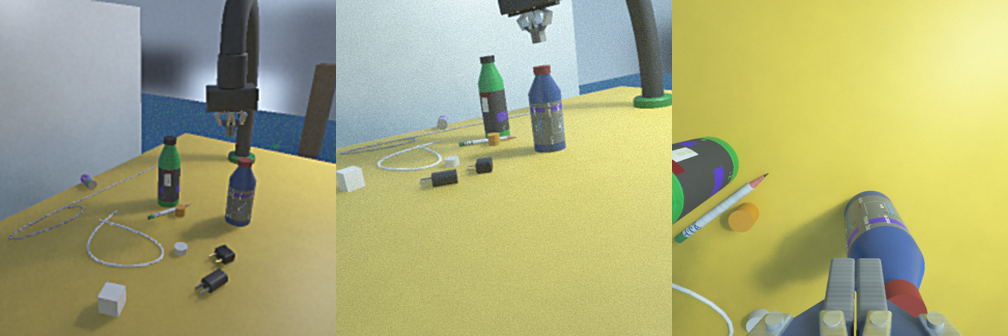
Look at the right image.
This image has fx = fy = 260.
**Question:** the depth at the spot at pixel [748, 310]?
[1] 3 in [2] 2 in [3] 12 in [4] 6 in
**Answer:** 3

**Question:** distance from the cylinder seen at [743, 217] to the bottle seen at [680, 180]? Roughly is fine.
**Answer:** 4 in

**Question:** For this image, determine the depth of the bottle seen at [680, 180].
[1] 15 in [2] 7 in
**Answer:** 2

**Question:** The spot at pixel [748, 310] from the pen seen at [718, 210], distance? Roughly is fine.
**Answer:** 5 in

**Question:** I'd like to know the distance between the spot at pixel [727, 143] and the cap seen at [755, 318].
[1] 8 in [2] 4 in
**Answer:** 1

